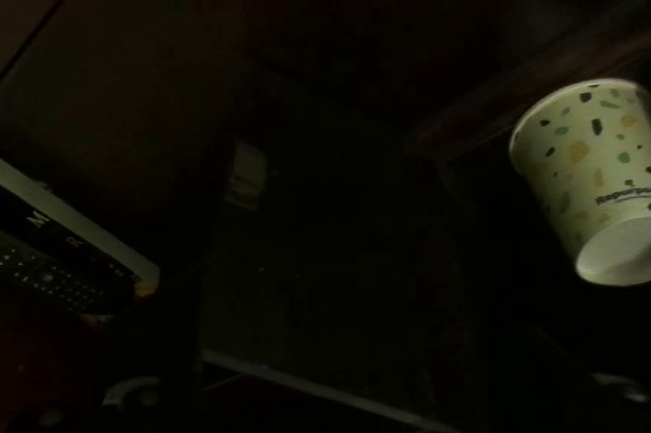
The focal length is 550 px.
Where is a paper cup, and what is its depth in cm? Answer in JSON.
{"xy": [587, 145], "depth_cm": 33.2}
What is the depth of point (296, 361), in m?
0.236
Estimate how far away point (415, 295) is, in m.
0.299
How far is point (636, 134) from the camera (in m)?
0.326
